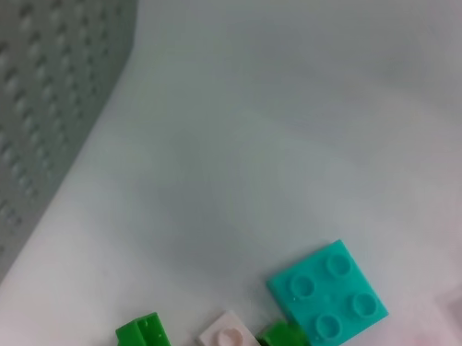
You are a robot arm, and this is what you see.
the teal block at (324, 293) aperture needed: 3.1 cm
the green block at (143, 341) depth value: 18.9 cm
